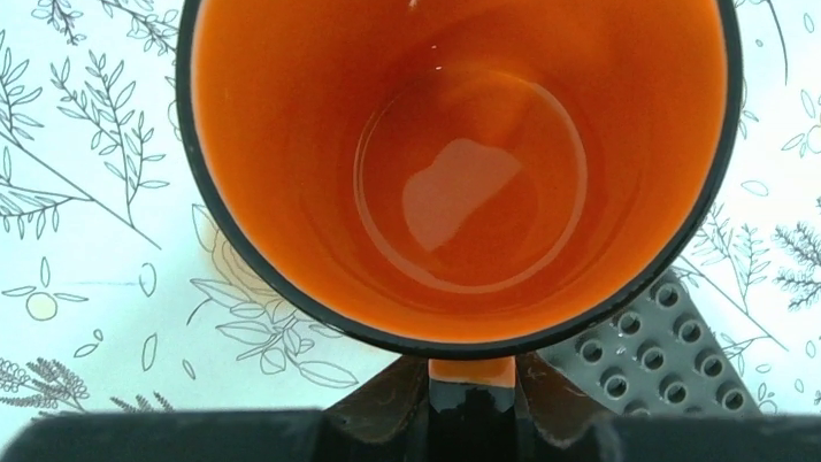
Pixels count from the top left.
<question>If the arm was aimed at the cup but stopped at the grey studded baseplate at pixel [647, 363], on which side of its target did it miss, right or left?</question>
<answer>Right.</answer>
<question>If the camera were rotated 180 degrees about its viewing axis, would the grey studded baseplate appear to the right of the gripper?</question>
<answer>No.</answer>
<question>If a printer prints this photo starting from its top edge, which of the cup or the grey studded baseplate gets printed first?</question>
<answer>The cup.</answer>
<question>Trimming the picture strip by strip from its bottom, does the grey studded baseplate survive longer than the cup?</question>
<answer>No.</answer>
